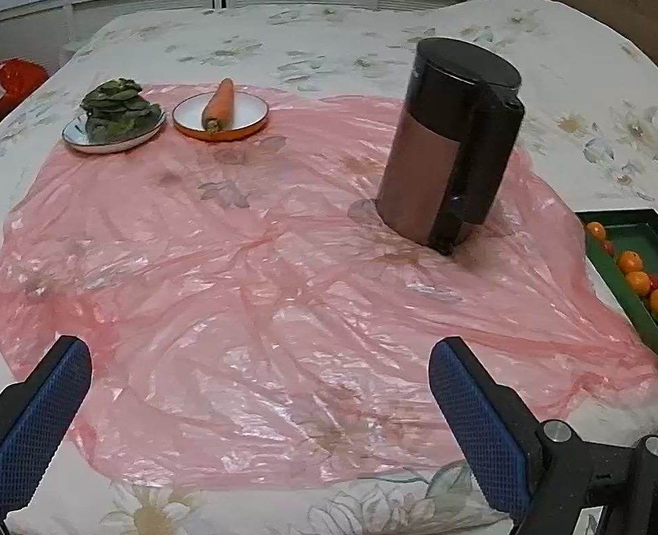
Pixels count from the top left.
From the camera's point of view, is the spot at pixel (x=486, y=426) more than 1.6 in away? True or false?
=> True.
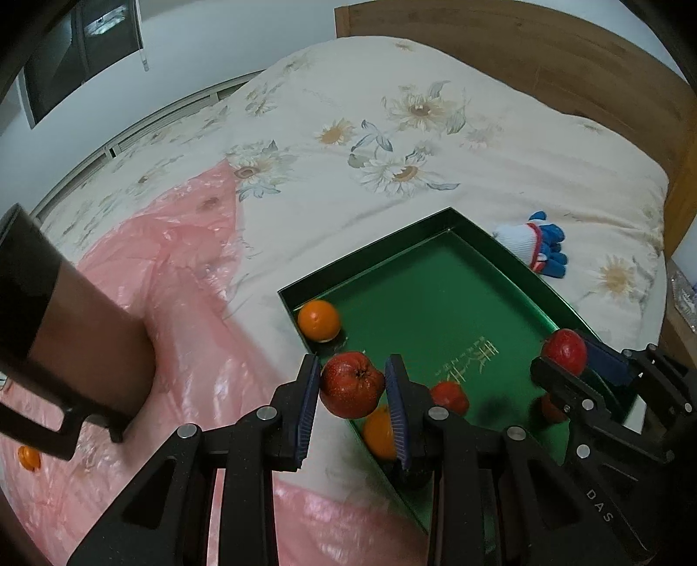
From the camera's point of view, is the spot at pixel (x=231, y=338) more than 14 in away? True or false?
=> False.
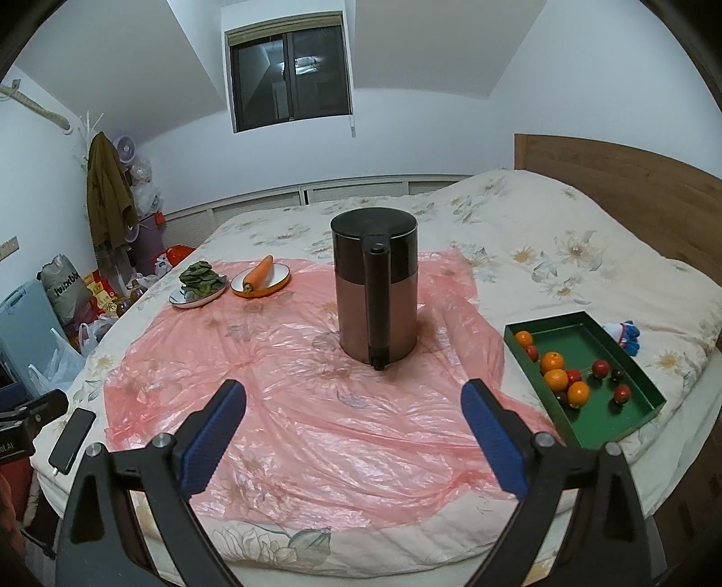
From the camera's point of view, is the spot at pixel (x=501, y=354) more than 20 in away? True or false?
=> False.
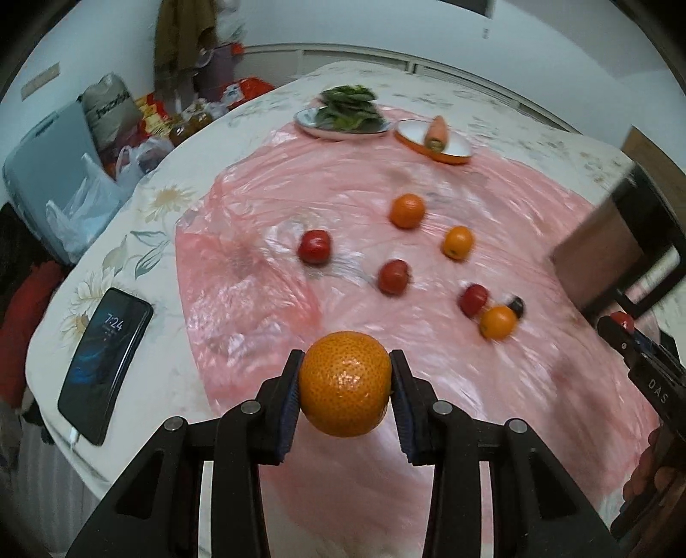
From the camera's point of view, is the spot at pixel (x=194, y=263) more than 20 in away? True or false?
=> False.
